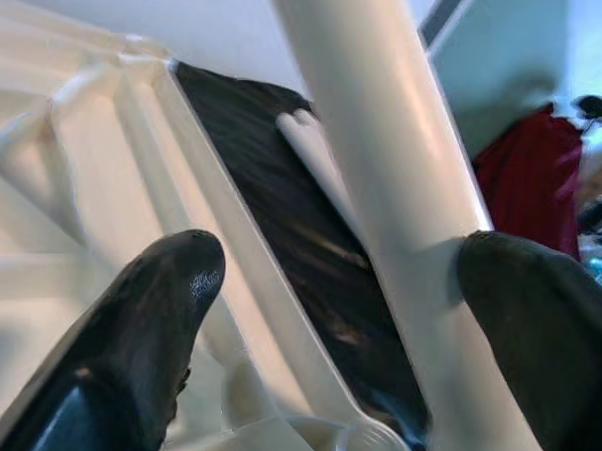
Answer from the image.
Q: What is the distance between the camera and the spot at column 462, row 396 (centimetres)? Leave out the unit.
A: 10.0
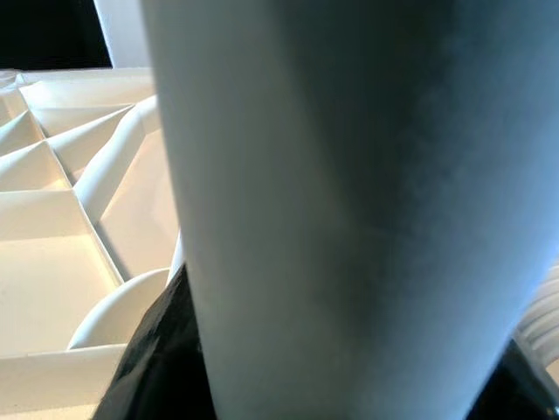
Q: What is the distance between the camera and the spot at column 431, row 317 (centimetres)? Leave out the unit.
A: 5.2
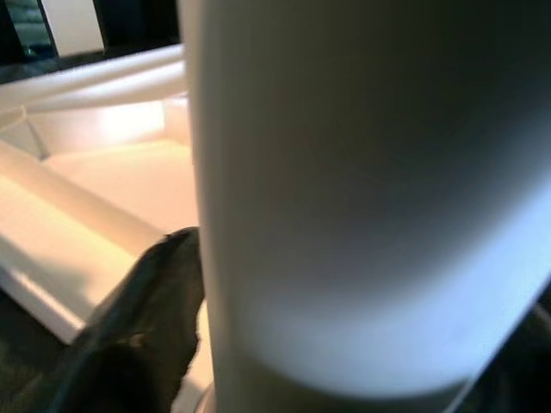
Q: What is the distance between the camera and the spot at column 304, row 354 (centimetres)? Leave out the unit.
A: 5.6
